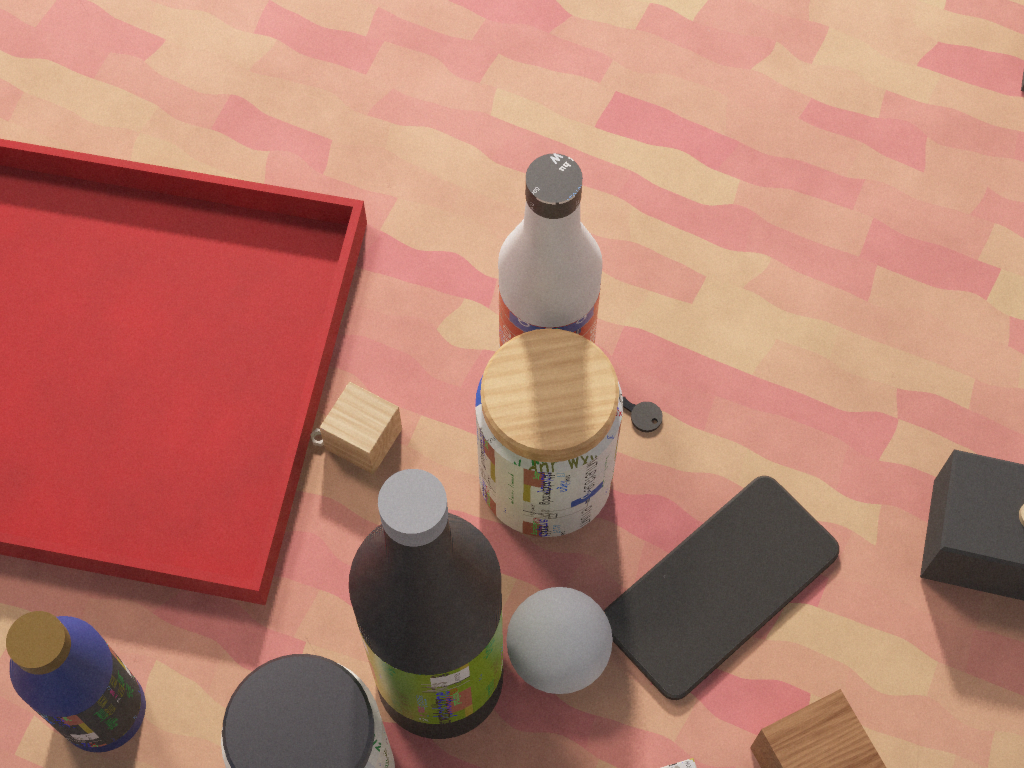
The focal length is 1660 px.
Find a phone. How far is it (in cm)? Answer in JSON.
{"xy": [720, 586], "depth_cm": 101.0}
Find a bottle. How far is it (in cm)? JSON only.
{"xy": [429, 610], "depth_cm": 78.8}
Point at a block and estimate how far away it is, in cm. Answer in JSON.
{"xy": [361, 427], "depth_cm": 102.4}
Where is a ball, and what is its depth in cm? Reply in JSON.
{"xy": [559, 640], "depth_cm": 94.2}
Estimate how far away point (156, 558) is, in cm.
102.3
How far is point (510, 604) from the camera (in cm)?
101.4
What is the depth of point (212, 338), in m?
1.085
